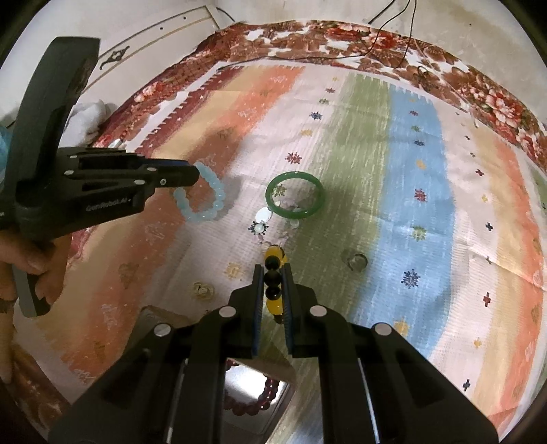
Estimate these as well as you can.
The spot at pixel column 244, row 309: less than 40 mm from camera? nope
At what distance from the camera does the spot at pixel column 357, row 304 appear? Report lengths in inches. 7.6 in
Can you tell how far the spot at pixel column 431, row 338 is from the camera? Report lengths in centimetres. 15.3 cm
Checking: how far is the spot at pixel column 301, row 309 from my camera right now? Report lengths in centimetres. 8.3 cm
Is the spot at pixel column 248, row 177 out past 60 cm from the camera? nope
